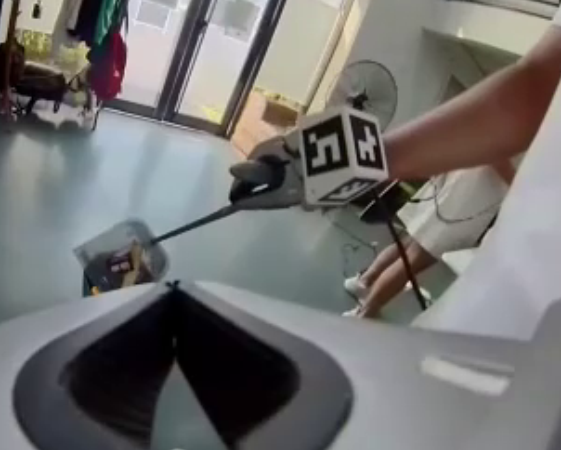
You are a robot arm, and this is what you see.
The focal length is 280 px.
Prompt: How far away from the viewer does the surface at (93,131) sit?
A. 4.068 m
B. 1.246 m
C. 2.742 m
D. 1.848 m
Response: D. 1.848 m

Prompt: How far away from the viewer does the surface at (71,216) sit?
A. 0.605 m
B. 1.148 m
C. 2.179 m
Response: B. 1.148 m

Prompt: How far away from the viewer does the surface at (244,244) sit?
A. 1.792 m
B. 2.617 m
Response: A. 1.792 m

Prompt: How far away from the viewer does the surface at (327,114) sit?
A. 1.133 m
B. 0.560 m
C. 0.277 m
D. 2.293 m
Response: C. 0.277 m

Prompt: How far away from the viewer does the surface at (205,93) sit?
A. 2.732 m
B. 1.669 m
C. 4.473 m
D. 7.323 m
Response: A. 2.732 m

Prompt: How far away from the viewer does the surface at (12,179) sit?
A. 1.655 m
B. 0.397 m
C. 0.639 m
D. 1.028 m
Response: D. 1.028 m

